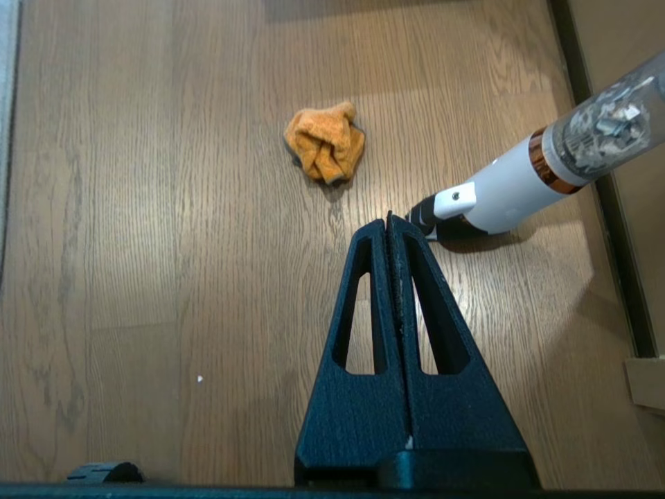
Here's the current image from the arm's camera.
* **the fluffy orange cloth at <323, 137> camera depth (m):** 0.614
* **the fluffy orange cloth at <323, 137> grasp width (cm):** 10.3
